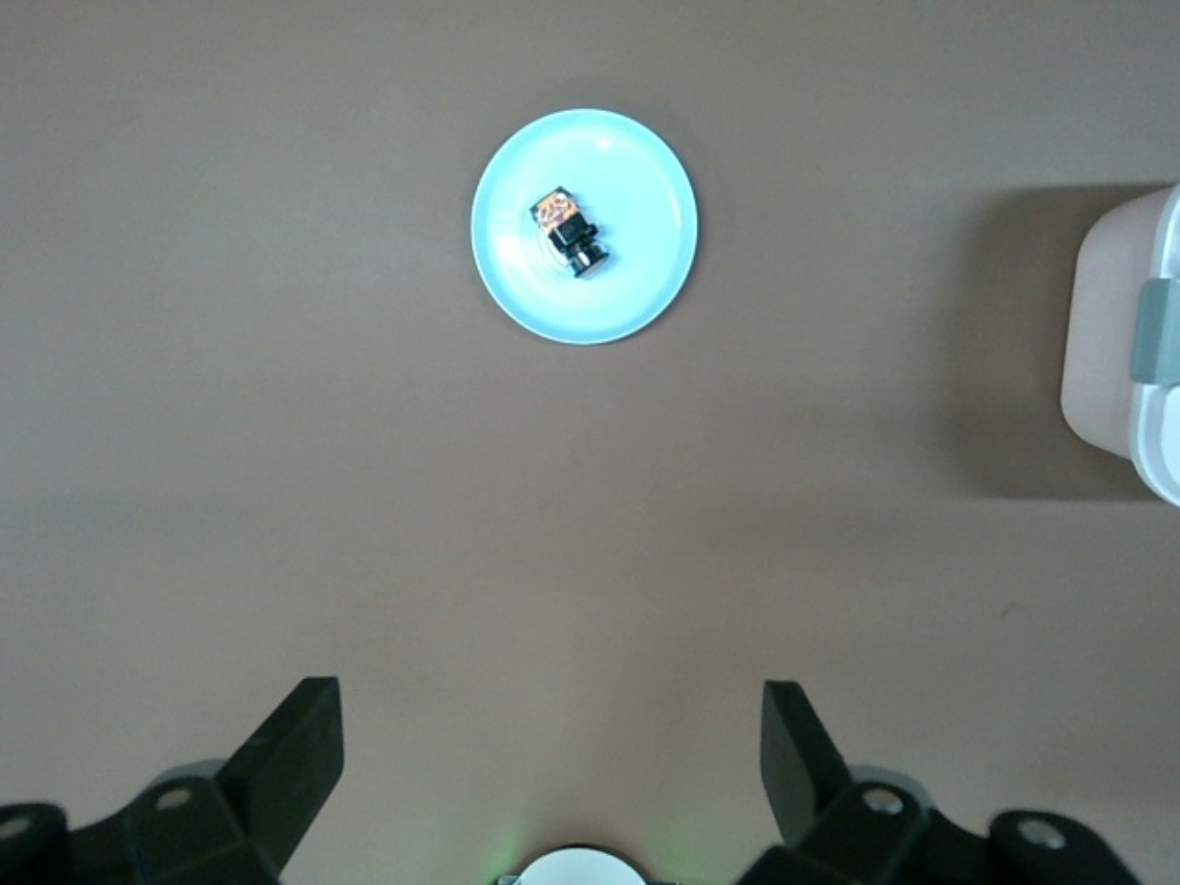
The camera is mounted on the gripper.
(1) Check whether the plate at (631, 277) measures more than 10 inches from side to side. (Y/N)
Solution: N
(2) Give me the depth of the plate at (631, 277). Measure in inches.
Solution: The depth of the plate at (631, 277) is 23.6 inches.
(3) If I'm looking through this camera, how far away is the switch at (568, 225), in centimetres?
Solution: The depth of the switch at (568, 225) is 57.8 centimetres.
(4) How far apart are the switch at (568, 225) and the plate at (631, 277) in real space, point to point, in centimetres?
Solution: Straight-line distance, the switch at (568, 225) to the plate at (631, 277): 6.7 centimetres.
